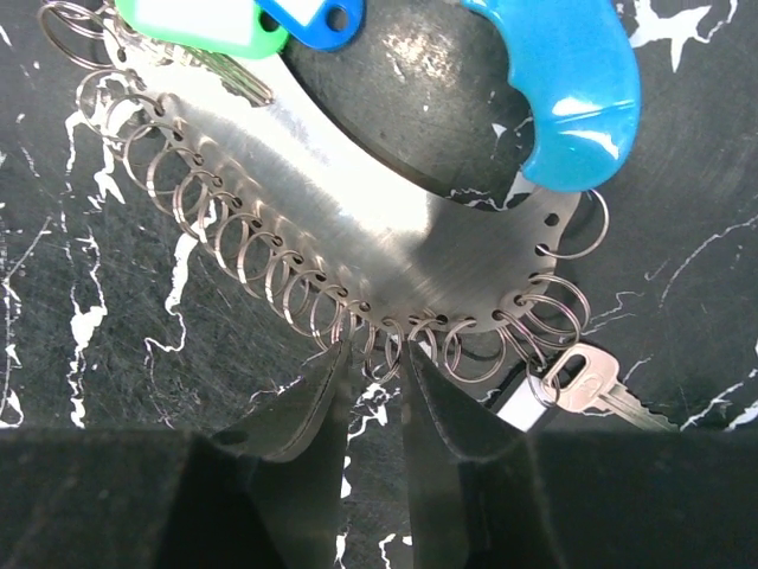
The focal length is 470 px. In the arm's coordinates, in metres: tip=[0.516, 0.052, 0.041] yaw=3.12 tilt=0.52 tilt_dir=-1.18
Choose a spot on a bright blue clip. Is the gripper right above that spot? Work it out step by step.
Bright blue clip: pixel (325, 24)
Going straight down, the gripper lands at: (386, 326)
Error right in the picture ~ -0.016 m
Error up in the picture ~ 0.094 m
Picture right, in the arm's axes = (cos(yaw), sin(yaw)) = (cos(3.12), sin(3.12)) = (-1.000, 0.022)
Picture up, in the arm's axes = (-sin(yaw), cos(yaw)) = (-0.022, -1.000)
Move = error right * picture right + error up * picture up = -0.016 * (-1.000, 0.022) + 0.094 * (-0.022, -1.000) = (0.014, -0.094) m
Target = tip + move = (0.516, 0.052) + (0.014, -0.094) = (0.530, -0.042) m
Length of the move = sqrt(0.014**2 + (-0.094)**2) = 0.095 m
Lined up (within 0.02 m)? 0.095 >= 0.02, so no
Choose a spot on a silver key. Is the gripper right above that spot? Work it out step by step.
Silver key: pixel (596, 388)
Going straight down, the gripper lands at: (386, 326)
Error right in the picture ~ 0.074 m
Error up in the picture ~ -0.016 m
Picture right, in the arm's axes = (cos(yaw), sin(yaw)) = (cos(3.12), sin(3.12)) = (-1.000, 0.022)
Picture up, in the arm's axes = (-sin(yaw), cos(yaw)) = (-0.022, -1.000)
Move = error right * picture right + error up * picture up = 0.074 * (-1.000, 0.022) + (-0.016) * (-0.022, -1.000) = (-0.074, 0.018) m
Target = tip + move = (0.516, 0.052) + (-0.074, 0.018) = (0.442, 0.070) m
Length of the move = sqrt((-0.074)**2 + 0.018**2) = 0.076 m
Lined up (within 0.02 m)? 0.076 >= 0.02, so no
